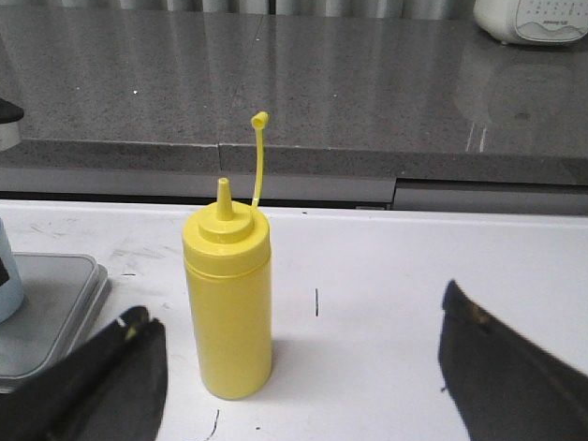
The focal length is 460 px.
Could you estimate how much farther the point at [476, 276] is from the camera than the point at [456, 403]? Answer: approx. 420 mm
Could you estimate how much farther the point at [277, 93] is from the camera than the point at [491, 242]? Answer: approx. 109 mm
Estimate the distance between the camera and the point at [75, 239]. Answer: approx. 550 mm
